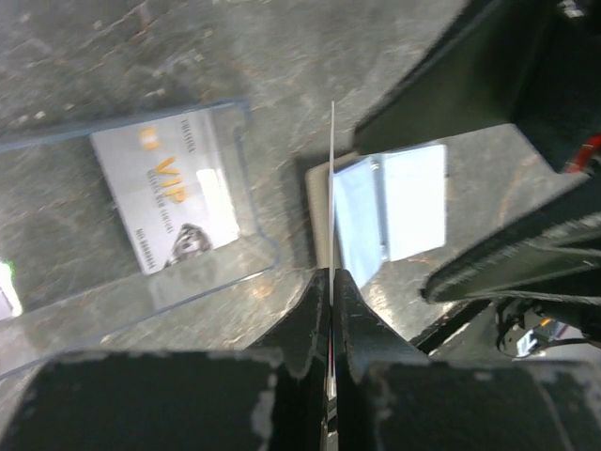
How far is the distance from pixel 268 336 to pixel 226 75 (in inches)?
8.40

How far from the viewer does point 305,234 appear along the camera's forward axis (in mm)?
316

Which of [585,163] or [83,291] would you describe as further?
[83,291]

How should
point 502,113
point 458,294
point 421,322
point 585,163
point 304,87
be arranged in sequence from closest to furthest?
point 458,294 < point 585,163 < point 502,113 < point 304,87 < point 421,322

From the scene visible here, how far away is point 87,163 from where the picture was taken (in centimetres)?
23.4

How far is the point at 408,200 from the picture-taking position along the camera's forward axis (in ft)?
1.118

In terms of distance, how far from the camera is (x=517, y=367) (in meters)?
0.031

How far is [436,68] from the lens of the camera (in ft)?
0.482

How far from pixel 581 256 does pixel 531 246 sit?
0.027 metres

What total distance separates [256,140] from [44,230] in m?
0.133

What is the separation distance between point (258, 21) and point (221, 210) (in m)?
0.125

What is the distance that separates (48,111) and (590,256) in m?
0.253

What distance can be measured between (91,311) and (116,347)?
29mm

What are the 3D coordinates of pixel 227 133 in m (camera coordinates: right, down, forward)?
(-0.046, -0.059, 0.269)

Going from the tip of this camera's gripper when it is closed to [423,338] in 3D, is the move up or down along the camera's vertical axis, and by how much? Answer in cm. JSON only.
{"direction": "down", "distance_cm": 10.1}

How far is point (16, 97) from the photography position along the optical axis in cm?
21.3

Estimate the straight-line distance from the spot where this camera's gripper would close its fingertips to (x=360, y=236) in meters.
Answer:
0.172

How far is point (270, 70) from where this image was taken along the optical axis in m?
0.274

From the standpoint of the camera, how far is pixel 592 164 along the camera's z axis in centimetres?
14.9

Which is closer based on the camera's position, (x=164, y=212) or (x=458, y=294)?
(x=458, y=294)

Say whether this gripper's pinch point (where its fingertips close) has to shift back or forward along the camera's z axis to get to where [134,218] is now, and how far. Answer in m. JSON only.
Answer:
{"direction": "forward", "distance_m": 0.104}

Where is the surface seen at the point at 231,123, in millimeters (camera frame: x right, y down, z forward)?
(-44, -66, 269)

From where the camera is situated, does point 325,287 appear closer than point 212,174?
Yes

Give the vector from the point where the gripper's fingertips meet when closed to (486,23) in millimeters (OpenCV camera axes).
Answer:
(54, -91, -11)

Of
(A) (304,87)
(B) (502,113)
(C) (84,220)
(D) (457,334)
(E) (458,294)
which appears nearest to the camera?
(E) (458,294)

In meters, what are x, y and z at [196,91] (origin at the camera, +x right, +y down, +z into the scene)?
(-0.062, -0.082, 0.254)

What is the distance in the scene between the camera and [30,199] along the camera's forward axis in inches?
8.87
